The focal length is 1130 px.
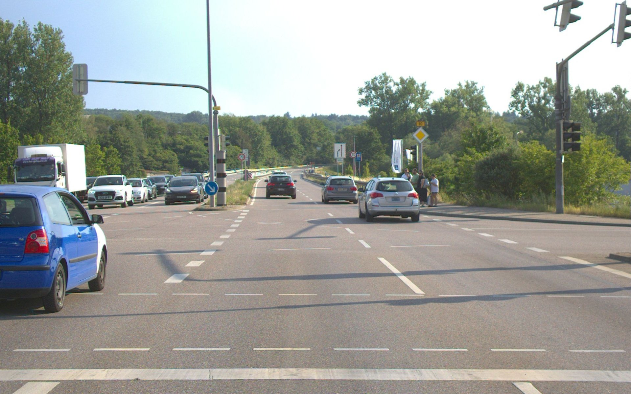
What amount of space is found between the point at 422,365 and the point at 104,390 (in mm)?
2659

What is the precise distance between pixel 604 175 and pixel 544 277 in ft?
89.7

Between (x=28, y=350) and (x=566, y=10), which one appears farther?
(x=566, y=10)

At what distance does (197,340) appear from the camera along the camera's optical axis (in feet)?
34.7

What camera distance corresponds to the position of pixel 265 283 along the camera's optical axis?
16.3 meters

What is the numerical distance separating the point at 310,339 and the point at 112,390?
3.05 meters

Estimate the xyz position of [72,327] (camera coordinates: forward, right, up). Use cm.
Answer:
(1157, -247, -137)

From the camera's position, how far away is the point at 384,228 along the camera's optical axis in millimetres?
32199

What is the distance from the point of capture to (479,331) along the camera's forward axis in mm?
11334

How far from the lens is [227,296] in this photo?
14652 mm

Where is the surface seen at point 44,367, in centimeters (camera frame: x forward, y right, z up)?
(915, -219, -141)

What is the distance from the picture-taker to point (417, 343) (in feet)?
34.3

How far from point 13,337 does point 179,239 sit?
52.1ft

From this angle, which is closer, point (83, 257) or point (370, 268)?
point (83, 257)

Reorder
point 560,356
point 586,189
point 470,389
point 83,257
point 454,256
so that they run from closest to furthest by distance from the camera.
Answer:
point 470,389, point 560,356, point 83,257, point 454,256, point 586,189

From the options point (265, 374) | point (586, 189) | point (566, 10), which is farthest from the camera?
point (586, 189)

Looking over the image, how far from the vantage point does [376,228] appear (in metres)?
32.2

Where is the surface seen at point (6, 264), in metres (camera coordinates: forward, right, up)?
(12.00, -3.27, -0.76)

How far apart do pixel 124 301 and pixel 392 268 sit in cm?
620

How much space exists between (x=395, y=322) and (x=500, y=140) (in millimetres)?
45649

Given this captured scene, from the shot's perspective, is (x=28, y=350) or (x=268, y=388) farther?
(x=28, y=350)

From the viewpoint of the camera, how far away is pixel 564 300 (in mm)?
14304

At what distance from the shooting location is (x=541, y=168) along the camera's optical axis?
4541cm
